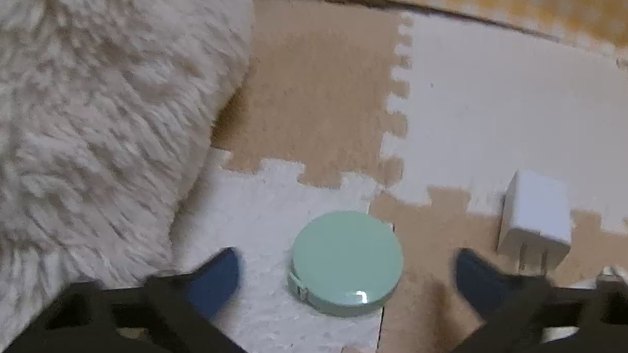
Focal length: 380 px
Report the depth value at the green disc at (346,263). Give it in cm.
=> Its depth is about 16.3cm.
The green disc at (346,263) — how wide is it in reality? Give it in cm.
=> Roughly 4.9cm.
